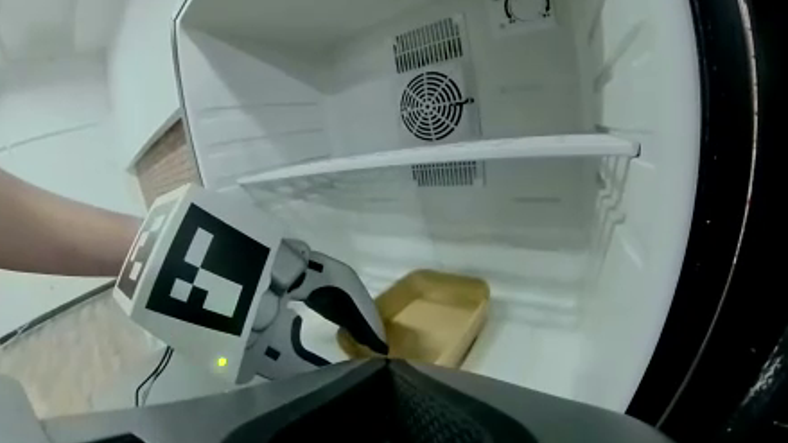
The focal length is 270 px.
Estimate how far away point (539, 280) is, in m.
0.312
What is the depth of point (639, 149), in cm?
9.4
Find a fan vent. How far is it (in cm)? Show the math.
Pixel: (435, 103)
Opposite edges: (408, 130), (455, 83)
Span in pixels = √((455 - 408)² + (130 - 83)²) = 66 px
Actual span ≈ 8.0 cm
Depth = focal length × actual span / span in pixels = 270 × 8.0 / 66 = 32.7 cm
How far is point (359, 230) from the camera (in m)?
0.449
